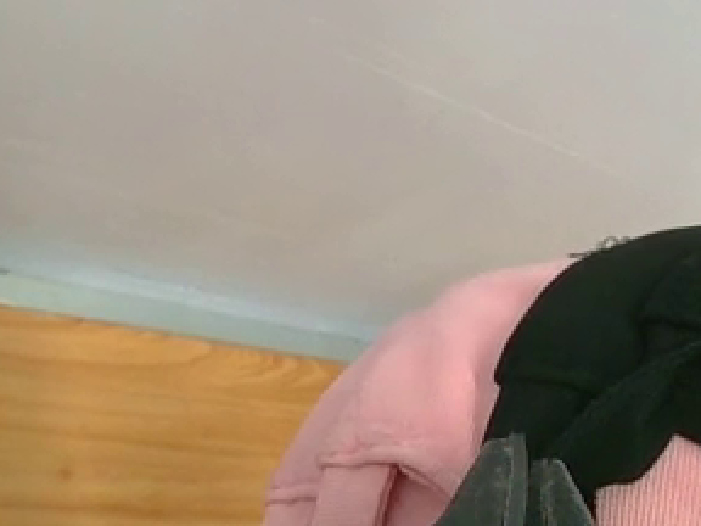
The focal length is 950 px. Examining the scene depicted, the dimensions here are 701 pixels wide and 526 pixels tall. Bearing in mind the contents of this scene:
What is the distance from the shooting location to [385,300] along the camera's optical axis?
2.284 ft

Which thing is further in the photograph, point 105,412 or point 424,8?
point 105,412

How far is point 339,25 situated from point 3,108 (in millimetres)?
164

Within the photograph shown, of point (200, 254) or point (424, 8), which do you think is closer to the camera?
point (424, 8)

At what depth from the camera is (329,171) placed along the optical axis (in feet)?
1.831

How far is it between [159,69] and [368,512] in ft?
1.157

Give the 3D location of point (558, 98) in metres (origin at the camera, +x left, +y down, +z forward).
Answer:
(-0.115, -0.090, 0.523)

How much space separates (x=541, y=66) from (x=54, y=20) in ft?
0.755

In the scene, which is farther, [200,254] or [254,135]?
[200,254]

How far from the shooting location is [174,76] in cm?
48.2

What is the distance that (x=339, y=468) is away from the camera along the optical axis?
17.3 centimetres

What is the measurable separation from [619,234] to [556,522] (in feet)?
1.875

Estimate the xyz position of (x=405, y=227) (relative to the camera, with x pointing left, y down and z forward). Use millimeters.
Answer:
(-36, -22, 618)

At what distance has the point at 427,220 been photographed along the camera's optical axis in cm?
61.1

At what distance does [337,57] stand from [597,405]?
1.182 ft

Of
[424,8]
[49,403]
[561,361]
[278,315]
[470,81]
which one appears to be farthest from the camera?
[278,315]

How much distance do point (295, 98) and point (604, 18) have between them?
6.31 inches

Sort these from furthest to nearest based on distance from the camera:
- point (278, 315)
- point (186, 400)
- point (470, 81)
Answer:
point (278, 315)
point (186, 400)
point (470, 81)

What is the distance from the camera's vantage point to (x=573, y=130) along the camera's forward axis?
0.548 meters

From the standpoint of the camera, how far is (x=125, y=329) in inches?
24.30

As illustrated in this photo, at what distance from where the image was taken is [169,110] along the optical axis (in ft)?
1.649

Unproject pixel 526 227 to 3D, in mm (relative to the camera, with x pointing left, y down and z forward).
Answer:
(-118, -24, 633)

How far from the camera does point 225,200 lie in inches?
22.52
